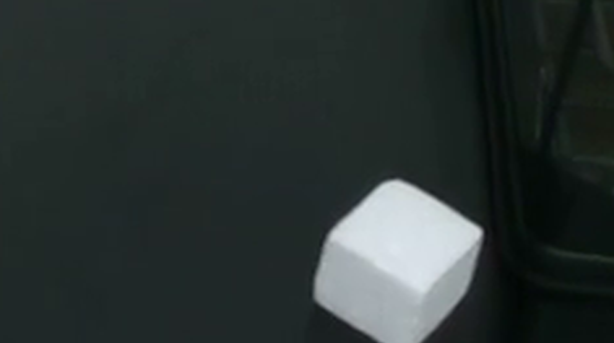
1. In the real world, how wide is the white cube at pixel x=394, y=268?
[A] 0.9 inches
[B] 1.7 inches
B
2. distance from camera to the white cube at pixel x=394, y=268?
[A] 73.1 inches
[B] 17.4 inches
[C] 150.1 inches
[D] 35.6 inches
B
